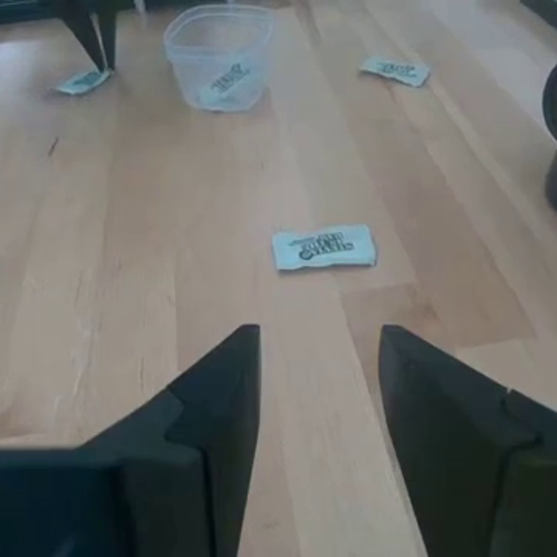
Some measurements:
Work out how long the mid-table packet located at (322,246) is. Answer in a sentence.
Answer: The object referred to as the mid-table packet located at (322,246) is roughly 6.2 centimetres long.
